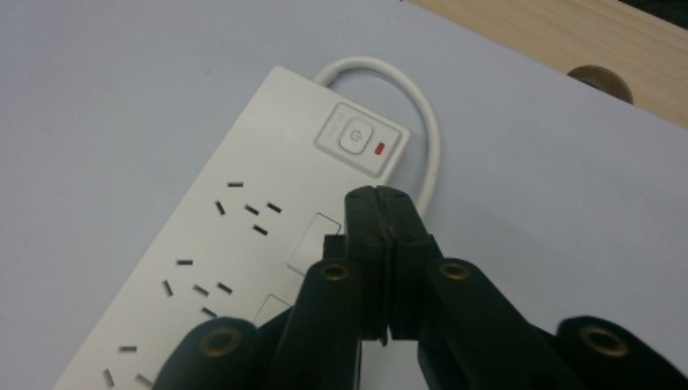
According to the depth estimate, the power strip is 17.9 cm from the camera.
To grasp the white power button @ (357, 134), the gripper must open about 1.3 cm.
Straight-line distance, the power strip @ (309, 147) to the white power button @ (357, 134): 2.6 cm.
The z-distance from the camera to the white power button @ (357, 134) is 17.8 cm.
